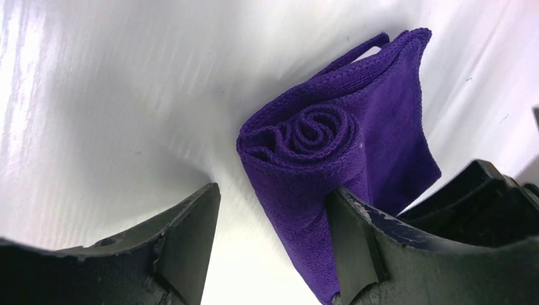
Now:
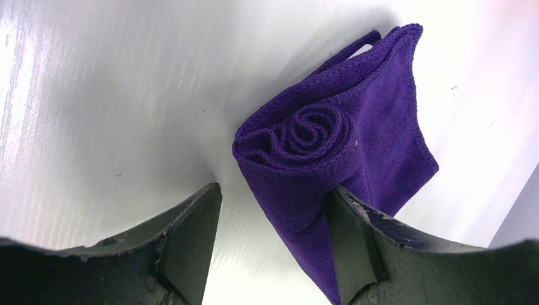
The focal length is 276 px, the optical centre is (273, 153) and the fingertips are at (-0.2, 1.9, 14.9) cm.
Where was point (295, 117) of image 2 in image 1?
[300, 116]
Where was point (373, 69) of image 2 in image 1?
[381, 72]
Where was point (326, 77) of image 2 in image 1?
[333, 78]
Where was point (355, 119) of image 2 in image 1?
[361, 121]
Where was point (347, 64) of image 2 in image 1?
[355, 66]
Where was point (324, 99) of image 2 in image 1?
[330, 100]
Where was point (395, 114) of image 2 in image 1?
[400, 118]
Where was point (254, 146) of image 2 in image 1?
[259, 143]
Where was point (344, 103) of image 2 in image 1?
[350, 105]
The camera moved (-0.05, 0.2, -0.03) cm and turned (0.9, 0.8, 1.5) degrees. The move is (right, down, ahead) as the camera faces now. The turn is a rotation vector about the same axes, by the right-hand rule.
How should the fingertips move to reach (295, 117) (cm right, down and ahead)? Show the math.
Match in image 1: (300, 116)
Lens distortion: small
With the camera's turn undone = (300, 116) rotated by (-0.9, -0.8, -1.5) degrees = (295, 120)
Parallax in y = 120 - 117 = 3 px, too small to triangulate
Depth ≈ 14.3 cm
Right of the camera = (x - centre x) × depth / focal length = (295 - 273) × 14.3 / 276 = 1.1 cm
Down from the camera = (y - centre y) × depth / focal length = (117 - 153) × 14.3 / 276 = -1.9 cm
Offset = (right, down, depth) - fingertips = (1.1, -1.9, 14.3) - (-0.2, 1.9, 14.9) = (1.3, -3.8, -0.6) cm
If I closed now, would that point be between the fingertips? no
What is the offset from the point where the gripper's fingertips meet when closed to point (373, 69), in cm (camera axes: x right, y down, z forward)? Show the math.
Match in image 1: (381, 72)
Lens distortion: small
With the camera's turn undone = (381, 72) rotated by (-0.9, -0.8, -1.5) degrees = (374, 74)
Parallax in y = 74 - 69 = 5 px, too small to triangulate
Depth ≈ 16.4 cm
Right of the camera = (x - centre x) × depth / focal length = (373 - 273) × 16.4 / 276 = 5.9 cm
Down from the camera = (y - centre y) × depth / focal length = (69 - 153) × 16.4 / 276 = -5.0 cm
Offset = (right, down, depth) - fingertips = (5.9, -5.0, 16.4) - (-0.2, 1.9, 14.9) = (6.1, -6.9, 1.5) cm
If I closed now, would that point be between the fingertips? no
